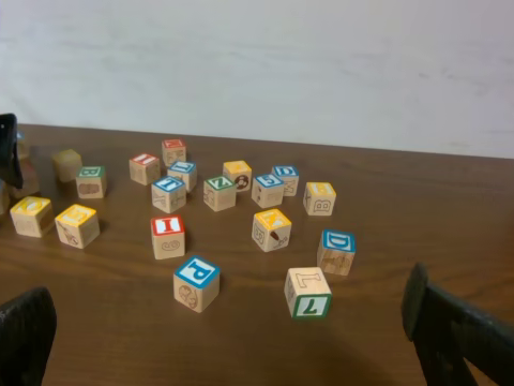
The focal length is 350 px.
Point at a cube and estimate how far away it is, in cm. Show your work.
Location: (198, 275)
Edges: (184, 305), (208, 262)
Size in pixels = sqrt((208 - 184)**2 + (305 - 262)**2) = 49 px
True size ~ 4.2 cm
Distance = focal length * true size / size in pixels = 350 * 4.2 / 49 = 30.0 cm
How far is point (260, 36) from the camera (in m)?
0.534
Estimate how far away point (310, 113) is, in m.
0.593
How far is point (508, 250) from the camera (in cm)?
39.4
